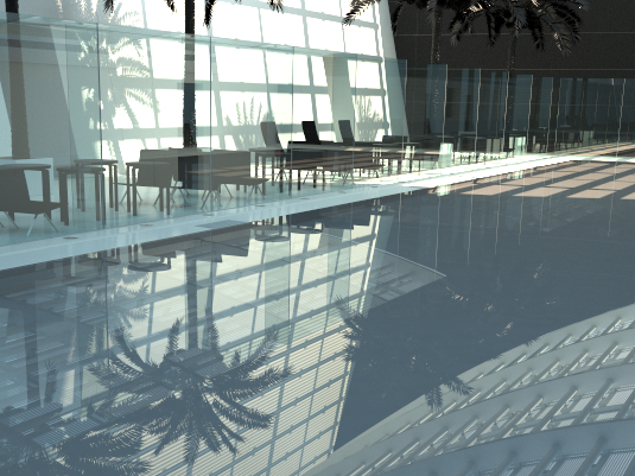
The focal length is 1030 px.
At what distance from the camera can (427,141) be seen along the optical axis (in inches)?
1019

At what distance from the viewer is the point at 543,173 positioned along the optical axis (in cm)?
2860

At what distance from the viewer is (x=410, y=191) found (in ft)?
72.1

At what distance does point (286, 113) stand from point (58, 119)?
6.32m

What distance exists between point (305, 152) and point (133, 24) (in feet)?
27.4

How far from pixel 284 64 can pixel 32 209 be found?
7.04 m

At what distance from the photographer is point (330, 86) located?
20.5 m

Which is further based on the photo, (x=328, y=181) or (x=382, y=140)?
(x=382, y=140)

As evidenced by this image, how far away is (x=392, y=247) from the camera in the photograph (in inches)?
527

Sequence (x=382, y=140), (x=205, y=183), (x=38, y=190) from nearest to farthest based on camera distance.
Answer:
(x=38, y=190) < (x=205, y=183) < (x=382, y=140)

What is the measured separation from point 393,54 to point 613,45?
8187 mm

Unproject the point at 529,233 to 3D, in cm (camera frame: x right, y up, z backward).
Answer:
(306, 5, -1521)

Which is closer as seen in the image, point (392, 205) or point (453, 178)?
point (392, 205)

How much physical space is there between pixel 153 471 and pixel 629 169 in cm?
2860

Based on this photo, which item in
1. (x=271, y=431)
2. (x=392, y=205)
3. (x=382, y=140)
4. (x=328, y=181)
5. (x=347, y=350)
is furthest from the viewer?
(x=382, y=140)

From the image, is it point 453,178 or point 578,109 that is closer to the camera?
point 453,178

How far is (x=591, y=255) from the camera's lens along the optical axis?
13009mm

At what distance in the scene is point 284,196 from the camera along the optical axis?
19.1m

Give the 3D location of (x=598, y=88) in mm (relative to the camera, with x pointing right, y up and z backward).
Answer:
(9745, 5064, -37454)

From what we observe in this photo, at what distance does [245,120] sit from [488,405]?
1187cm

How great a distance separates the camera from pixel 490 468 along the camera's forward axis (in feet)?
17.0

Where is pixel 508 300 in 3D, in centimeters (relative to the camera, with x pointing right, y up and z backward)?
(180, -60, -984)

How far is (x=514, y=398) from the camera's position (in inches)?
255
